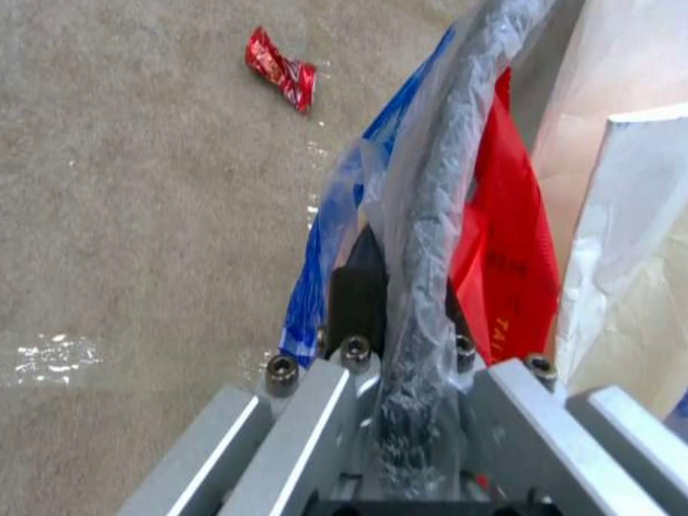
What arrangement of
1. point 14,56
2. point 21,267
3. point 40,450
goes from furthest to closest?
1. point 14,56
2. point 21,267
3. point 40,450

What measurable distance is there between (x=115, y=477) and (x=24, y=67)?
0.406 metres

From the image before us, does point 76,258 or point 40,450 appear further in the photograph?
point 76,258

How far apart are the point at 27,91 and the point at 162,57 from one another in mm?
167

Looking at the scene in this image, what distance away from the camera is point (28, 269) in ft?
1.346

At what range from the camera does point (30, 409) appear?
0.374 metres

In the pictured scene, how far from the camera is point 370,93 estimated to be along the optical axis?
68.1 cm

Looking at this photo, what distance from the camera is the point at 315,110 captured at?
62.3 centimetres

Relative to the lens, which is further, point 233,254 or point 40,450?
point 233,254

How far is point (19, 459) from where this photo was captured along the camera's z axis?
359mm

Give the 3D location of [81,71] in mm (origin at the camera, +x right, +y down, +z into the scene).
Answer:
(-356, -190, 504)

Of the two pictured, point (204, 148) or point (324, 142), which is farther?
point (324, 142)

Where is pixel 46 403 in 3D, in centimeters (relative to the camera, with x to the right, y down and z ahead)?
(-30.4, 11.1, 38.0)

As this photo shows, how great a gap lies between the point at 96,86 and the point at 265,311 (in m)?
0.326

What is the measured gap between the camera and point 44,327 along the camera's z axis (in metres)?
0.399

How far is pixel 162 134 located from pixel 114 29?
150 millimetres

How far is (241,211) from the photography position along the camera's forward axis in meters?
0.520

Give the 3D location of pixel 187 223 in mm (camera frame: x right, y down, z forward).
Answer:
(-204, -34, 488)

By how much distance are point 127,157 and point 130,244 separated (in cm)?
9.6

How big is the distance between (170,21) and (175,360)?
0.401m

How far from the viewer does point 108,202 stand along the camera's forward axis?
46.2 centimetres

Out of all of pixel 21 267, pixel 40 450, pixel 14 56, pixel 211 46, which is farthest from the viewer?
pixel 211 46

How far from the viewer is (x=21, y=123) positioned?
0.456 m
